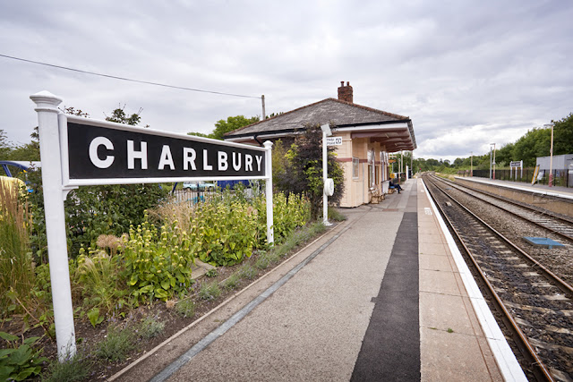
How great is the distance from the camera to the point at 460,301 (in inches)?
141

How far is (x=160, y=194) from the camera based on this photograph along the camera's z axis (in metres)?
5.72

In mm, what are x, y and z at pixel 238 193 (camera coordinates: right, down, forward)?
(-1419, 80, 8266)

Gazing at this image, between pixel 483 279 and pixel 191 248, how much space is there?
4.94 metres

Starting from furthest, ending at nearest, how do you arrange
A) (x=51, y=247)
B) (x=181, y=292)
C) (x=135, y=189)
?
(x=135, y=189) → (x=181, y=292) → (x=51, y=247)

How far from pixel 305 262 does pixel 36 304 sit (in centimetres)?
375

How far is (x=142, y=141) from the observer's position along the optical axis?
9.86 feet

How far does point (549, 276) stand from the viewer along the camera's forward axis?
17.1 ft

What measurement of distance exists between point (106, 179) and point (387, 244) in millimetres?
5690

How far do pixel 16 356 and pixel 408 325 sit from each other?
11.4 feet

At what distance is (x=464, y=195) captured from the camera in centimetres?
2331

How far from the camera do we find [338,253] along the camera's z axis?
5738 mm

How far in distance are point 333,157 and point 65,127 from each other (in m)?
7.64

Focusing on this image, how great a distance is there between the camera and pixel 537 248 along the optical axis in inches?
287

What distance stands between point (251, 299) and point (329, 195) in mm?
5121

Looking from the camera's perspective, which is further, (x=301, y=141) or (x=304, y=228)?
(x=301, y=141)

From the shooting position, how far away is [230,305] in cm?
349

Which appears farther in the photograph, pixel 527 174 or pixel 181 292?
pixel 527 174

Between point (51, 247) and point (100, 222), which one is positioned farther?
point (100, 222)

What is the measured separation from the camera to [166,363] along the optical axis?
242 centimetres

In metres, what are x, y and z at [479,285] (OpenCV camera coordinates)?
(3.32, 1.63, 4.80)

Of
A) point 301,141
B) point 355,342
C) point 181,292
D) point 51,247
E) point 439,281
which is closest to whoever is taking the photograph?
point 51,247

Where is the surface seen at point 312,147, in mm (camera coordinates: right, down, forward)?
(810, -1393, 8859)
